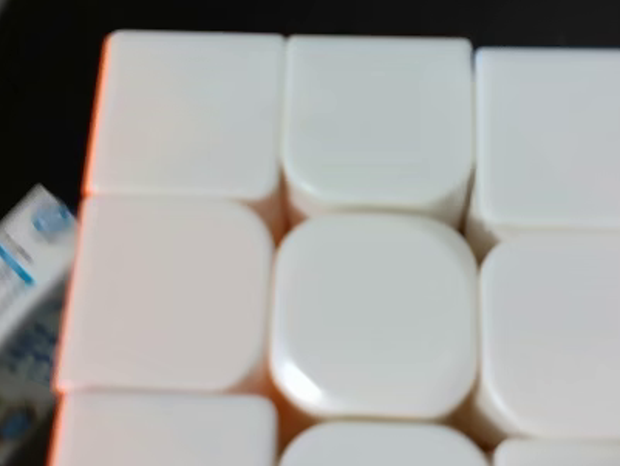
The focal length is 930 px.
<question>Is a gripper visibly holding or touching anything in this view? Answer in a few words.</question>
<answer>No gripper is visible</answer>
<question>closer one? pixel (76, 39) / pixel (498, 158)</question>
<answer>pixel (498, 158)</answer>
<question>Give me the depth of the spot at (376, 316). No need to be exact. Don't use digits.</question>
<answer>eighty-two millimetres</answer>
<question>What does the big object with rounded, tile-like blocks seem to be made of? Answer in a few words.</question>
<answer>Smooth, glossy plastic</answer>
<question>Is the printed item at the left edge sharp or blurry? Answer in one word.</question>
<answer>Blurry</answer>
<question>Kindly provide the distance between pixel (320, 294) and the spot at (376, 316). No need to be exact. Don't use digits.</question>
<answer>five millimetres</answer>
<question>Give me the range from the camera to pixel (320, 294). No need to be exact. Don't use digits.</question>
<answer>eighty-two millimetres</answer>
